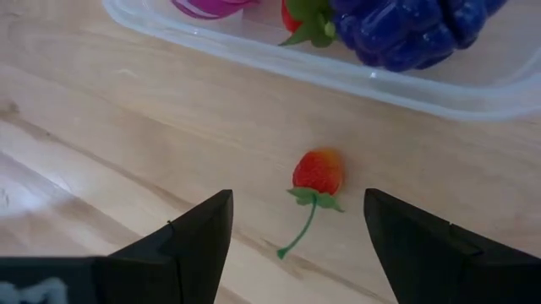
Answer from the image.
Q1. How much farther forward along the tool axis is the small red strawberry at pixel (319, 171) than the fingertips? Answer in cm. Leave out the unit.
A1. 2.0

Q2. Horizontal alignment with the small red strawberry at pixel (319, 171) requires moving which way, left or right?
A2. right

